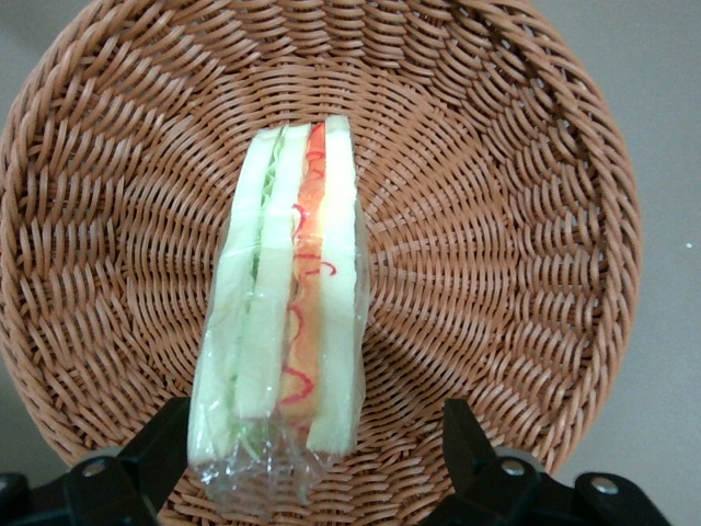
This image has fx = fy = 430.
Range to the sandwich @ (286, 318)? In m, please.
0.137 m

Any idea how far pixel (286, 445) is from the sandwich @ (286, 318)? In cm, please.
3.8 cm

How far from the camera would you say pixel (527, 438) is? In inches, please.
8.0 in

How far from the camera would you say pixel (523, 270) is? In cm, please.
22.4 cm

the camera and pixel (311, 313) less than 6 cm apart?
No

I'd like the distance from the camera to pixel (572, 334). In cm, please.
20.1 cm

